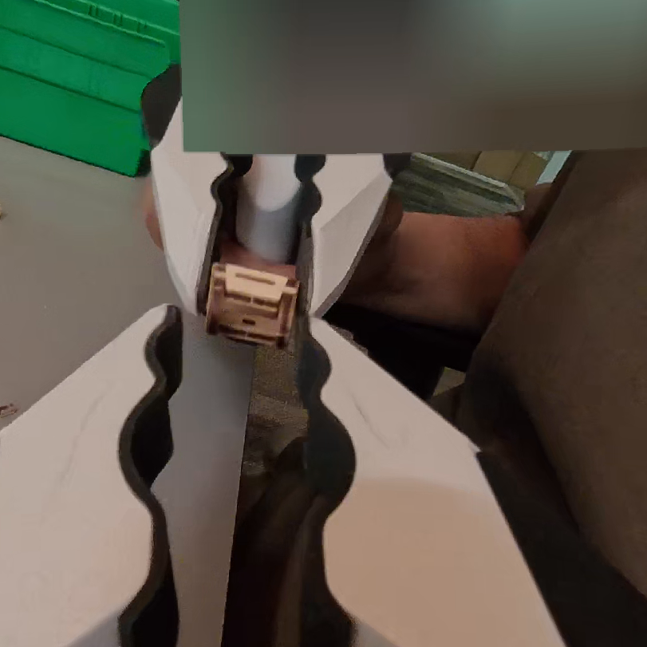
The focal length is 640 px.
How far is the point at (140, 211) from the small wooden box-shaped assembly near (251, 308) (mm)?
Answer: Just about 335 millimetres.
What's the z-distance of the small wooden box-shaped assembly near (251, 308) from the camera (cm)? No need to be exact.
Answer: Depth: 15 centimetres.
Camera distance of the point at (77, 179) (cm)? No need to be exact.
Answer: Roughly 46 centimetres from the viewpoint.
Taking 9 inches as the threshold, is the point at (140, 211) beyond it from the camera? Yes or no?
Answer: Yes.
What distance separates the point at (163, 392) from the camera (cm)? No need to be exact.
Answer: I'd say 10 centimetres.
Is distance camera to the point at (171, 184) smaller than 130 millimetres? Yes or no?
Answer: No.
